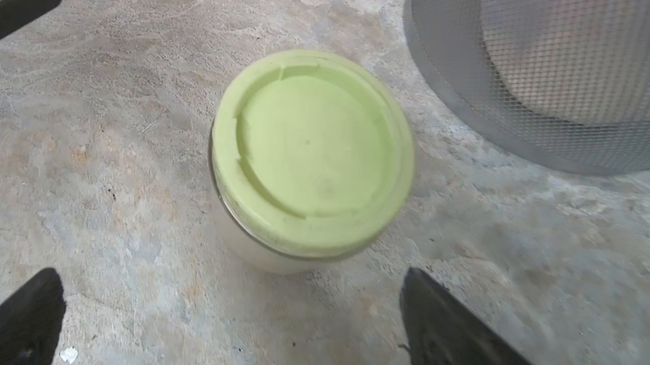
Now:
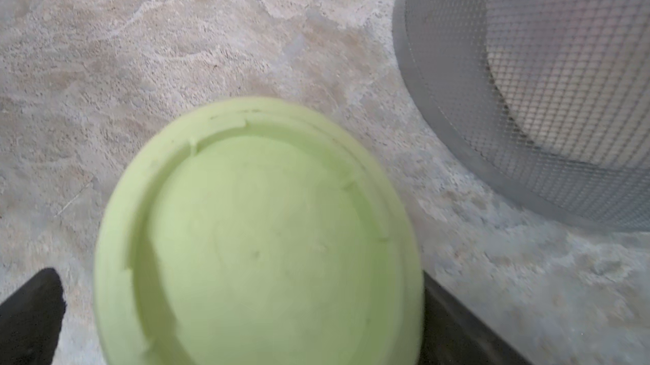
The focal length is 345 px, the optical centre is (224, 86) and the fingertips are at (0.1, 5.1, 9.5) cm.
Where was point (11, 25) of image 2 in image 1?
[109, 6]
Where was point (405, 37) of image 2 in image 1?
[412, 21]
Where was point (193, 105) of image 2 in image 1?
[240, 65]
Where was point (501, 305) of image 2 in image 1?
[484, 222]
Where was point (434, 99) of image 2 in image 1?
[436, 67]
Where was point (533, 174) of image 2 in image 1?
[520, 125]
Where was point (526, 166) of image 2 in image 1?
[514, 120]
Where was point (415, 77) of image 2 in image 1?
[420, 51]
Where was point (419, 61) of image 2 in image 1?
[423, 38]
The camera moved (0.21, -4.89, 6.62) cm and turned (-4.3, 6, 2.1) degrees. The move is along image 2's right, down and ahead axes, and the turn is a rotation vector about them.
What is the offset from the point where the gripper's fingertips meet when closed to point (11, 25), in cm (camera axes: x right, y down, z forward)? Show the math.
Match in image 1: (109, 6)
Lens distortion: small
Corrected for the turn = (109, 6) rotated by (4.3, -6, -2.1) degrees = (61, -21)
Disparity in x = 61 - 11 = 50 px
Pixels from centre = 61 - 224 = -163 px
Depth = (focal length × move right - pixels from centre × move ahead) / disparity = (345 × 0.21 - (-163) × 6.62) / 50 = (72.45 - (-1079.06)) / 50 = 1151.51 / 50 = 23.0 cm
Right of the camera ≈ -14.2 cm
Down from the camera ≈ -3.8 cm
Offset = (right, down, depth) - fingertips = (-14.2, -3.8, 23.0) - (0.1, 5.1, 9.5) = (-14.3, -8.9, 13.5) cm
Between the fingers? no
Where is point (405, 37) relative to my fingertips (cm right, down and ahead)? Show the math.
Match in image 1: (412, 21)
Lens distortion: small
Corrected for the turn = (412, 21) rotated by (4.3, -6, -2.1) degrees = (367, -8)
Disparity in y = -8 - 37 = -45 px
Pixels from centre = -8 - 86 = -94 px
Depth = (focal length × move down - pixels from centre × move ahead) / disparity = (345 × (-4.89) - (-94) × 6.62) / (-45) = (-1687.05 - (-622.28)) / (-45) = -1064.77 / (-45) = 23.7 cm
Right of the camera ≈ 12.4 cm
Down from the camera ≈ -3.2 cm
Offset = (right, down, depth) - fingertips = (12.4, -3.2, 23.7) - (0.1, 5.1, 9.5) = (12.3, -8.3, 14.2) cm
Between the fingers? no
